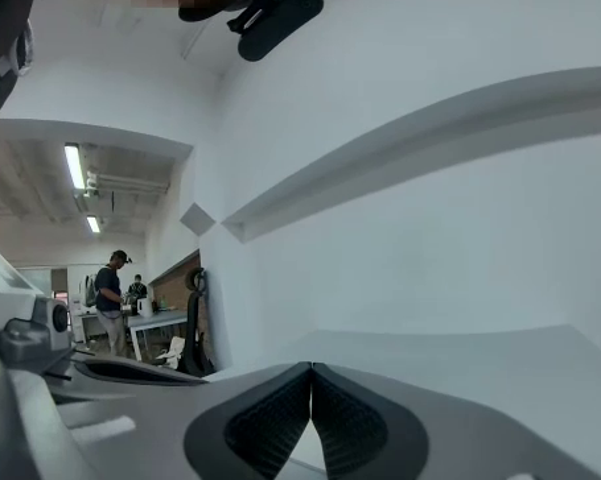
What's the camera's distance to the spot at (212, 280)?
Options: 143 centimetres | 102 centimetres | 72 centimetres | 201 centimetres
143 centimetres
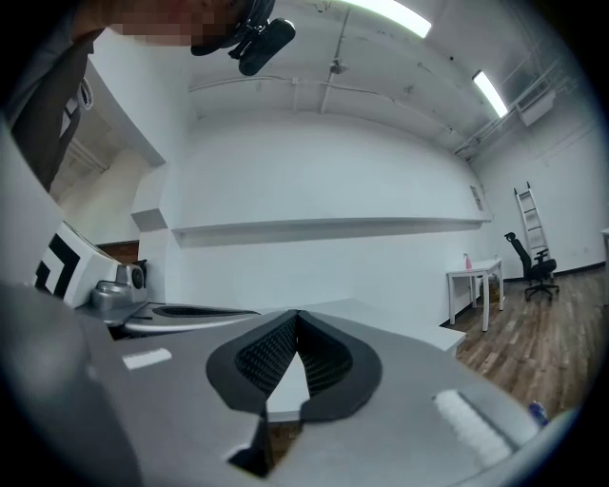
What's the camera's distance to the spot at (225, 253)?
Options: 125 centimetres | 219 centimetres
125 centimetres
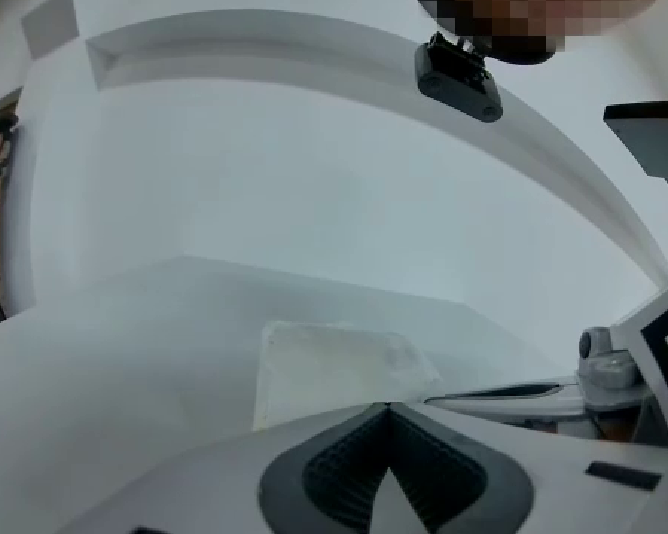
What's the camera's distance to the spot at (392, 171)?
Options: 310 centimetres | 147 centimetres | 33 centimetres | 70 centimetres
70 centimetres
